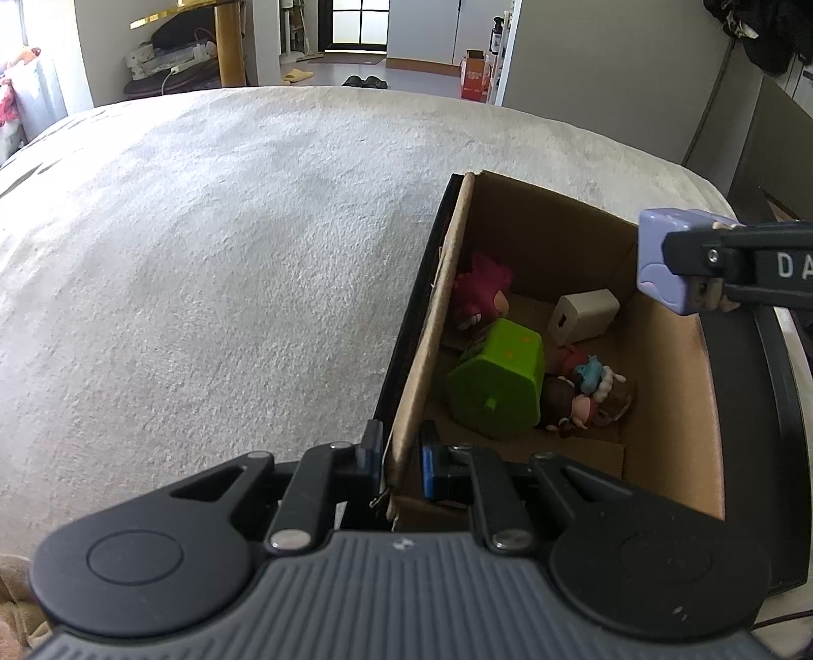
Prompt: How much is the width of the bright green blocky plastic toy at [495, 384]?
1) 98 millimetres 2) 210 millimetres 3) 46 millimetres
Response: 3

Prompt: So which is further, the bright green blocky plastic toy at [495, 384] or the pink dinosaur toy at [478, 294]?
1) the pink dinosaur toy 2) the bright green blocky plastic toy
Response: 1

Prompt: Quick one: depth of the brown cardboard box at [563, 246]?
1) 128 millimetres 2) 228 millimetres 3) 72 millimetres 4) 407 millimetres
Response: 2

